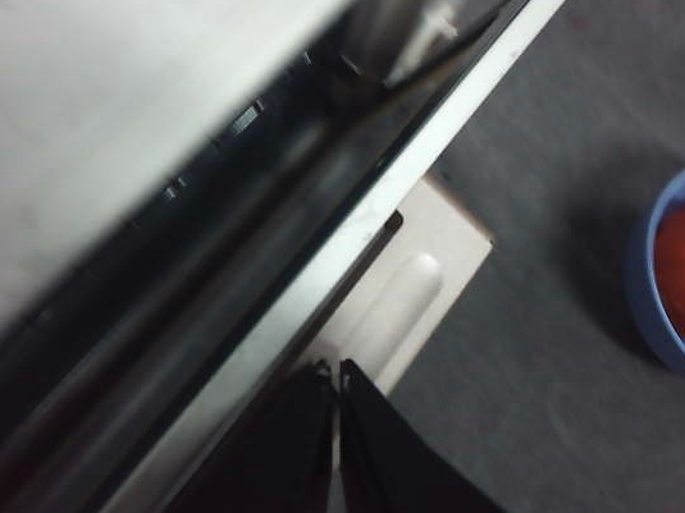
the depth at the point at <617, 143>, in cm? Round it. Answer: 37 cm or so.
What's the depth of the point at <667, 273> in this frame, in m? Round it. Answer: Roughly 0.31 m from the viewpoint.
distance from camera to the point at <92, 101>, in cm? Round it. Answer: It's about 11 cm away.
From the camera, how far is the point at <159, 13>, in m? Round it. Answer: Roughly 0.12 m.
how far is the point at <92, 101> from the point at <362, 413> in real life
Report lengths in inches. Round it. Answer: Best guess: 3 in.
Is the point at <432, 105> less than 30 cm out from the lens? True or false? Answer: True.
